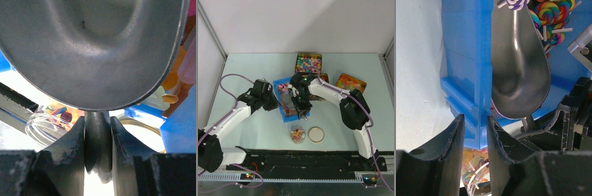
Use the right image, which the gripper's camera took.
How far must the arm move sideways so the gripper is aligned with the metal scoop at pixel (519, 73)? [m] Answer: Just about 0.059 metres to the right.
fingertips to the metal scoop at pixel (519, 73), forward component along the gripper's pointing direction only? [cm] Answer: 9.1 centimetres along the approach axis.
